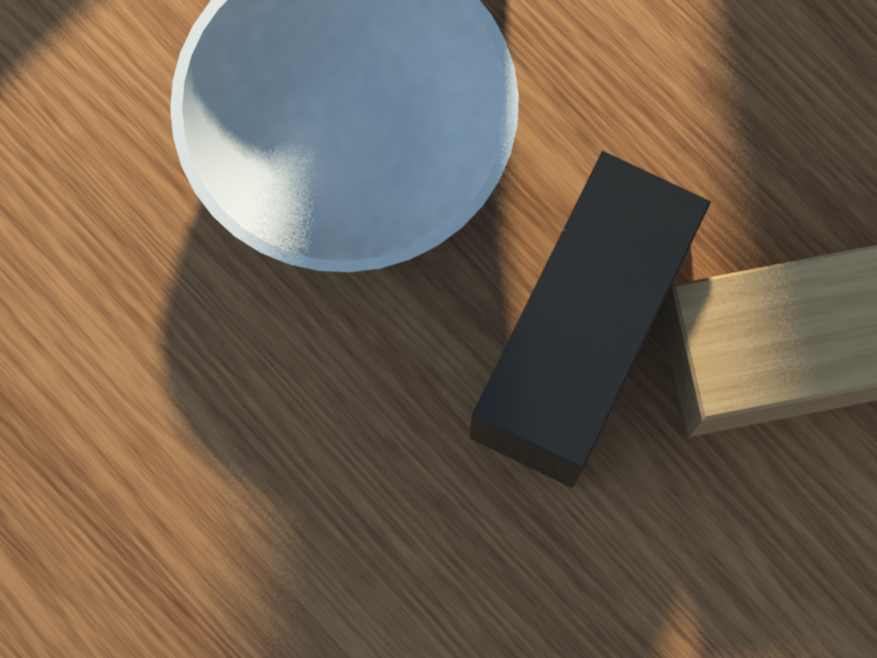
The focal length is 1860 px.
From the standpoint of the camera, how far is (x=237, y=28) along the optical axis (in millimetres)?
494

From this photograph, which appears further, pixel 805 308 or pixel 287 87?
pixel 287 87

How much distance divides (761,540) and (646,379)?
0.170 ft

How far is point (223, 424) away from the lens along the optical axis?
492mm

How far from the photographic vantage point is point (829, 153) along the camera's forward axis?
50.6cm

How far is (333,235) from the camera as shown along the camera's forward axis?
49.3 centimetres

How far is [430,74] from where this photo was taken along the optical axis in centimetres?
50.4

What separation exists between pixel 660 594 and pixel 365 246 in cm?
11.9

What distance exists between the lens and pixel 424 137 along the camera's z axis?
503 millimetres

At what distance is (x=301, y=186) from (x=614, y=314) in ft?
0.322

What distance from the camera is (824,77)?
1.675 ft

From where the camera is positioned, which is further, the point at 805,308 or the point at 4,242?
the point at 4,242

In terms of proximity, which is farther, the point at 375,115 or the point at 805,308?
the point at 375,115

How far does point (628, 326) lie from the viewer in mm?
455

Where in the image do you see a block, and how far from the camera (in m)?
(587, 319), 0.455 m

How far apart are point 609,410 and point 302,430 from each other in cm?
8.8

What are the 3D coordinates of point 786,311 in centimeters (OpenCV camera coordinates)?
(8.8, -0.4, 46.7)

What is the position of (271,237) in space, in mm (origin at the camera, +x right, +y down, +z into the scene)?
(-43, -24, 481)
